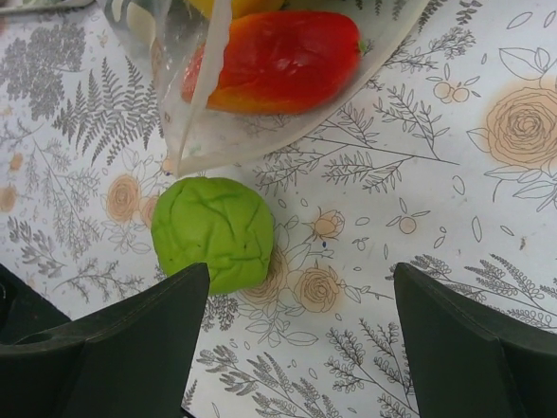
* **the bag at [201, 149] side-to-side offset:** 8 centimetres to the left
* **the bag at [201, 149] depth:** 28 centimetres
